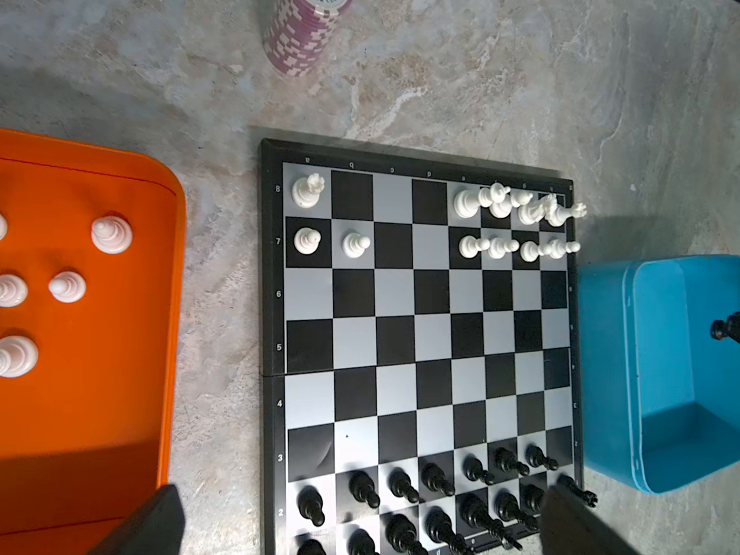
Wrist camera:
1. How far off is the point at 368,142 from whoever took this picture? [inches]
Maybe 11.7 in.
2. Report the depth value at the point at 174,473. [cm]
About 23.4 cm from the camera.
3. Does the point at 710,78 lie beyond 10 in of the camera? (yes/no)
yes
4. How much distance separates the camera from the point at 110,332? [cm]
Looks like 22.1 cm.
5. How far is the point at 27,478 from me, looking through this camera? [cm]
Maybe 20.2 cm.
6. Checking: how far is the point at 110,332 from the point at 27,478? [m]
I get 0.080 m.
